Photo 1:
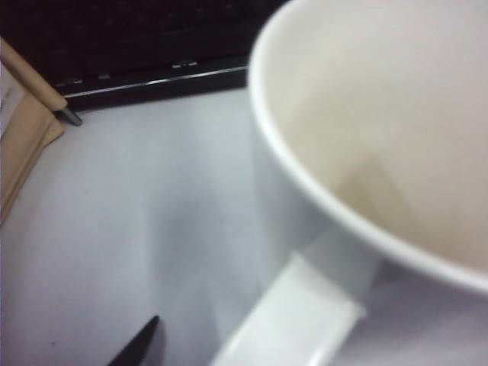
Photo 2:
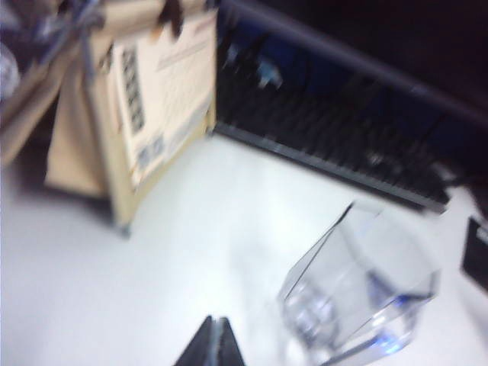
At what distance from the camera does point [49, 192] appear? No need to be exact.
The camera is 27 cm from point [49, 192].

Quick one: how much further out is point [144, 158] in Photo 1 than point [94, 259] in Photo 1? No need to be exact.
Roughly 4 cm farther from the camera.

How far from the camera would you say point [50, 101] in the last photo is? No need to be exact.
It's roughly 21 cm from the lens.

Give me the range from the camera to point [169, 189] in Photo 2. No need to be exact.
Approximately 33 cm.

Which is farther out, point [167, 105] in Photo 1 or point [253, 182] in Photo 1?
Point [167, 105] in Photo 1 is deeper.

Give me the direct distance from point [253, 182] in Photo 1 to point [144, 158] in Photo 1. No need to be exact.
Roughly 7 cm.

